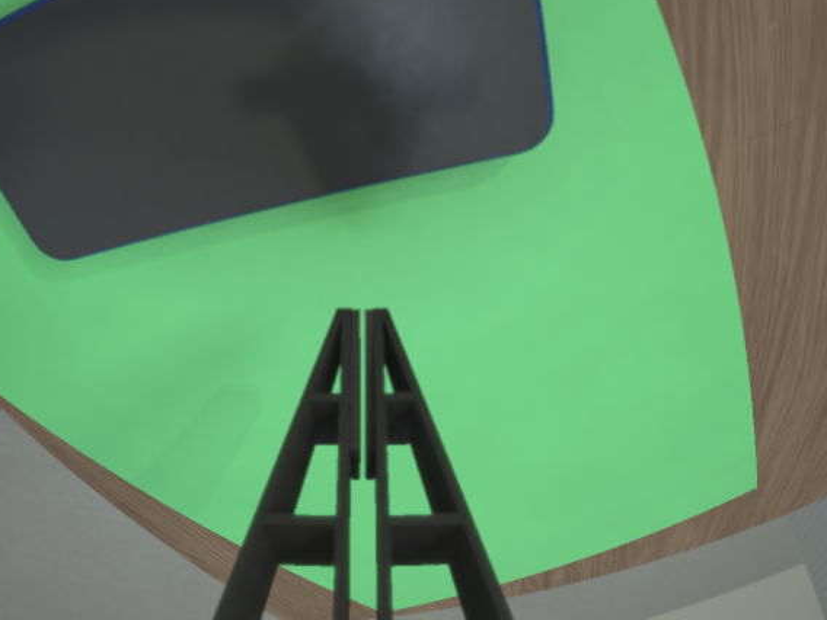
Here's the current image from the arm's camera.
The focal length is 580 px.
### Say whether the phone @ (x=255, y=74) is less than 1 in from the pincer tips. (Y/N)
N.

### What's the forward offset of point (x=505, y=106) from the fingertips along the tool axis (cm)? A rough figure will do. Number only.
3

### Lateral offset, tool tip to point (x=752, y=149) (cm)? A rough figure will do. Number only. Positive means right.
+12

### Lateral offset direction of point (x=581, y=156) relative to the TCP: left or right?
right

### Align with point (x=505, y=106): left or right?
right

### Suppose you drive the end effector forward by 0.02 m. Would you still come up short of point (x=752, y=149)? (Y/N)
Y.

